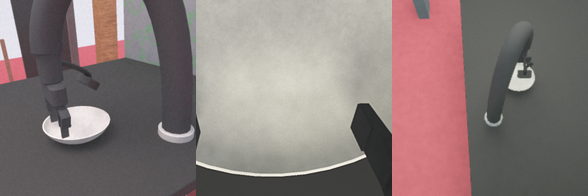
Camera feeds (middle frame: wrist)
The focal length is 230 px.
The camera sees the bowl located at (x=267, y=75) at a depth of 146 mm.
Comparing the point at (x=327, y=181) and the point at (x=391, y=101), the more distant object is the point at (x=327, y=181).
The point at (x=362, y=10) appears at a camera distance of 130 mm.
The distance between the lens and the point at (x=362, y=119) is 128 mm.
